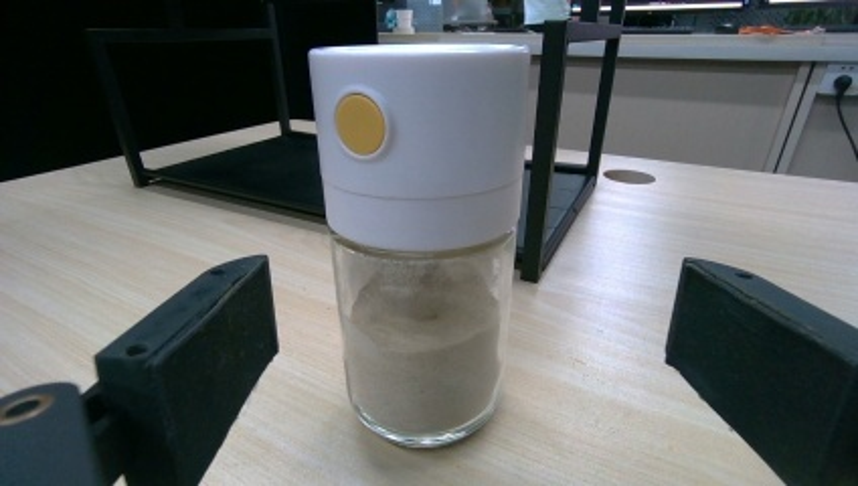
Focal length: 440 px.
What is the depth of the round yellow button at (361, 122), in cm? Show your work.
True size ≈ 1.3 cm
Edge pixels: (361, 96), (361, 154)
Apparent size = 154 - 96 = 58 px
Depth = focal length × true size / apparent size = 440 × 1.3 / 58 = 9.9 cm
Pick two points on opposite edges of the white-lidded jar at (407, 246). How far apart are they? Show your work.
True size ≈ 5.2 cm
Edge pixels: (332, 246), (512, 246)
Apparent size = 512 - 332 = 180 px
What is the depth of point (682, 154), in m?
1.387
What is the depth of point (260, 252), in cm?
29.5
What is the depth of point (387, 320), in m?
0.125
